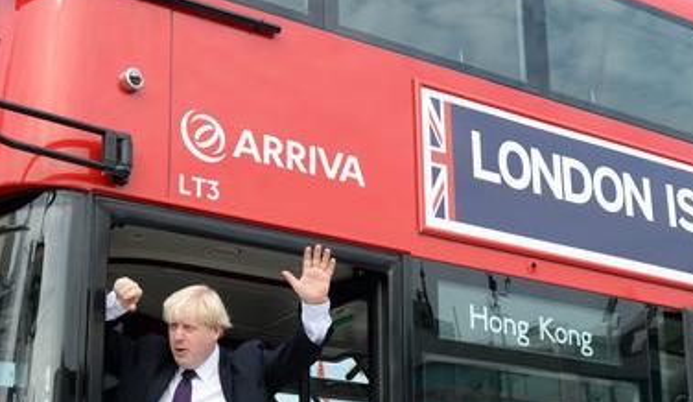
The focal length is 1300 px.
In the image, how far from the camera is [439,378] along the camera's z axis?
528 cm

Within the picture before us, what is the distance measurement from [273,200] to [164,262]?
1.01 m

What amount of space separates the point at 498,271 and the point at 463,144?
573 mm

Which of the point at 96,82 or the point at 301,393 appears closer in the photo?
the point at 96,82

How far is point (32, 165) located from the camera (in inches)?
176

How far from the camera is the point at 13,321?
4.36 metres

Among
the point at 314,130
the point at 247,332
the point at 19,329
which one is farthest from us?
the point at 247,332

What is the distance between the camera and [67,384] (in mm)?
4209

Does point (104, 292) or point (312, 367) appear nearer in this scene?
point (104, 292)

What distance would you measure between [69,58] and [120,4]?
1.01 ft

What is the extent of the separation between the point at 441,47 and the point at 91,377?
238cm

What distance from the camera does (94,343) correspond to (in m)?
4.31

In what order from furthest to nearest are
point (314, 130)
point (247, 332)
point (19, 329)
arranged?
point (247, 332)
point (314, 130)
point (19, 329)

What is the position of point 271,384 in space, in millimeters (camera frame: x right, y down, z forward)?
(-281, 691, 4869)

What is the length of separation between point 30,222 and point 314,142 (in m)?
1.24

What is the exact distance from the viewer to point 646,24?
6827mm

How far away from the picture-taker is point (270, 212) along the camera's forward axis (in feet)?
16.2

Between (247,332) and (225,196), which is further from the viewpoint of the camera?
(247,332)

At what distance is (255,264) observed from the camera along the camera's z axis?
5.70 meters

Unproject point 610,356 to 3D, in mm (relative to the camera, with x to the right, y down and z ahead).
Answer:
(1205, 710, 5907)

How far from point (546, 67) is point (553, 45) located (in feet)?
0.50

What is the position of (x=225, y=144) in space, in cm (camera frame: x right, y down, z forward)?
(-45, -21, 490)

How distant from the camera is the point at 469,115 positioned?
18.9 ft
